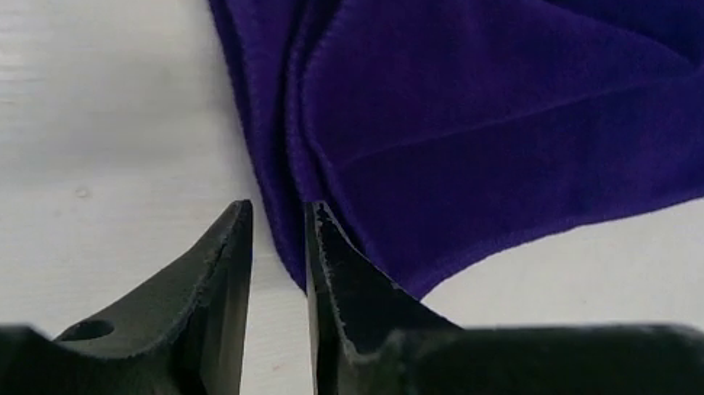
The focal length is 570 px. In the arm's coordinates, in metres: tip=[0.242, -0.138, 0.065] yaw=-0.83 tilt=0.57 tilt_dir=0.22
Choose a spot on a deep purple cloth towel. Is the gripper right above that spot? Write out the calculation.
Deep purple cloth towel: pixel (491, 73)
Where the gripper would land: (240, 135)
Error right in the picture ≈ 0.092 m
Error up in the picture ≈ 0.016 m
Picture right, in the arm's axes = (cos(yaw), sin(yaw)) = (cos(-0.83), sin(-0.83)) = (0.675, -0.738)
Picture up, in the arm's axes = (-sin(yaw), cos(yaw)) = (0.738, 0.675)
Move = error right × picture right + error up × picture up = 0.092 × (0.675, -0.738) + 0.016 × (0.738, 0.675) = (0.074, -0.057) m
Goal = tip + move = (0.242, -0.138) + (0.074, -0.057) = (0.316, -0.195) m
Length of the move = √(0.074² + (-0.057)²) = 0.093 m
Lined up (within 0.02 m)? 0.093 ≥ 0.02, so no
